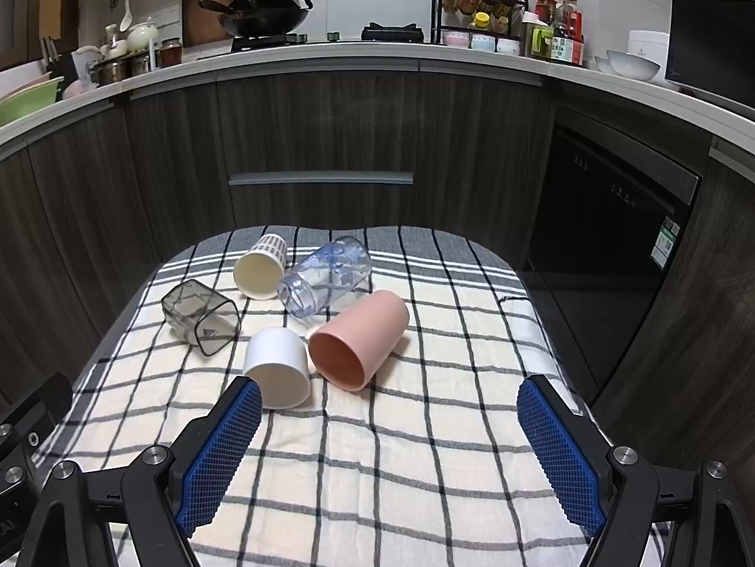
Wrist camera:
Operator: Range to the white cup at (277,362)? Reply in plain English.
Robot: It's about 12.6 inches away.
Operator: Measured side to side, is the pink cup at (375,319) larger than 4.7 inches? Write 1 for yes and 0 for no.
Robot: 0
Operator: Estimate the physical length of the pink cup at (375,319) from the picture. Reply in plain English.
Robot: That's around 4.8 inches.
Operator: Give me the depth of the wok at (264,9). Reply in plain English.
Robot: 35.0 inches.
